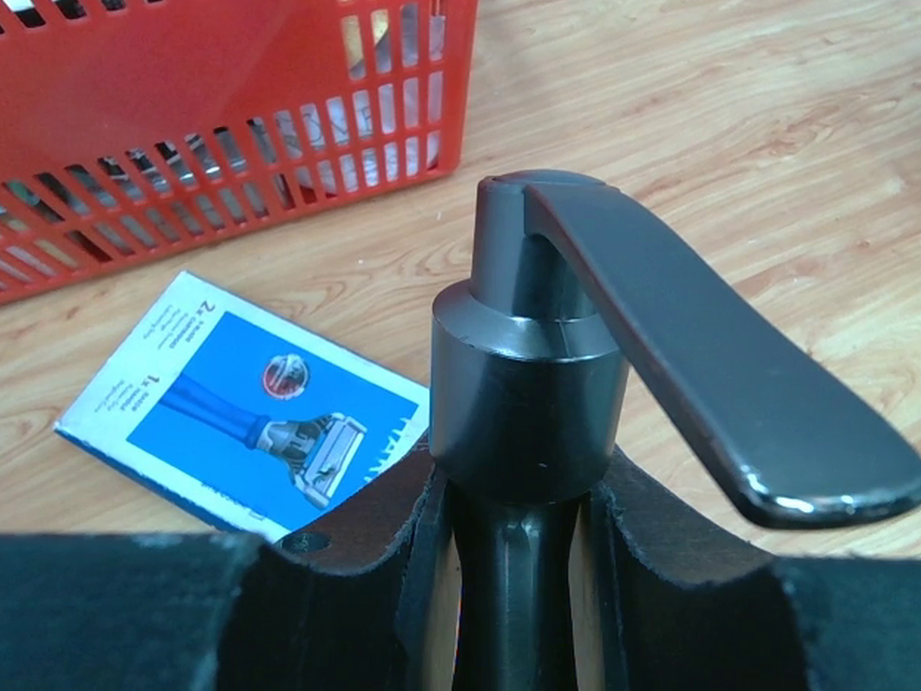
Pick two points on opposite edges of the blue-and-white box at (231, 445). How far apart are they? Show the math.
Physical size ≈ 11.5 cm
Endpoints: (198, 515), (290, 323)
Apparent size = √((290 − 198)² + (515 − 323)²) = 213 px
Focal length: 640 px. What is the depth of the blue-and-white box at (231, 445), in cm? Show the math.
Distance = focal length × physical size ÷ apparent size = 640 × 11.5 ÷ 213 = 34.6 cm
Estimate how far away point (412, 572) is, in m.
0.067
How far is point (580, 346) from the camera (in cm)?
8.9
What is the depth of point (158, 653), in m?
0.030
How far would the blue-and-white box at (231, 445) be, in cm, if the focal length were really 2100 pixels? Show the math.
Distance = focal length × physical size ÷ apparent size = 2100 × 11.5 ÷ 213 = 113.4 cm
